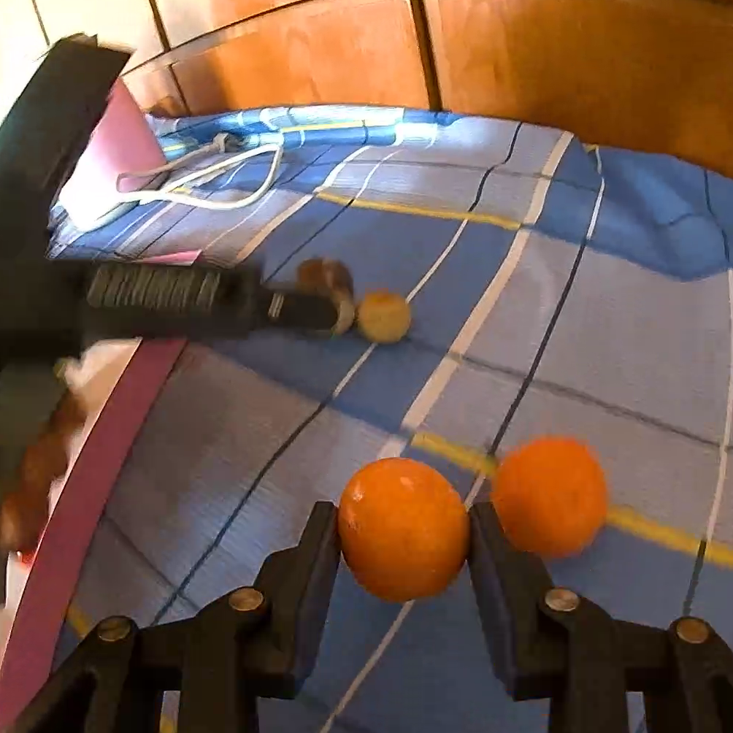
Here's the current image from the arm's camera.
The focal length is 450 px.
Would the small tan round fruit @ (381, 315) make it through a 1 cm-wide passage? no
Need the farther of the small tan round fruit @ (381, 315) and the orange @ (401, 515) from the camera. the small tan round fruit
